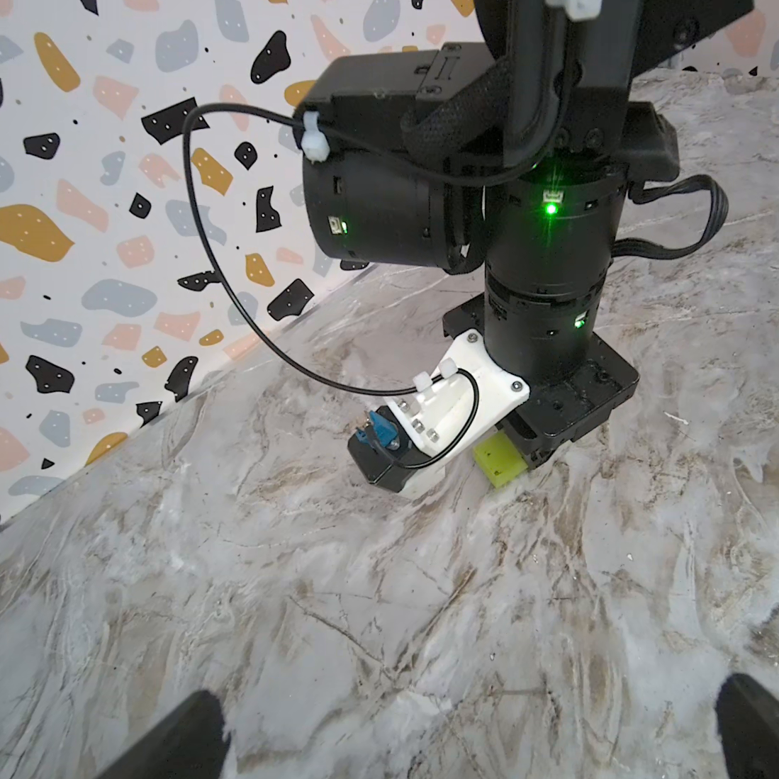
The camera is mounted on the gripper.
Operator: How far apart sideways are the gripper tips and the lime green block near [497, 456], and in what direction, in cm? Tell me briefly.
Robot: For the lime green block near [497, 456]: 3.0 cm right.
Operator: After a 50 cm push forward along its pointing axis, is the end effector still shy of the lime green block near [497, 456]?
Robot: no
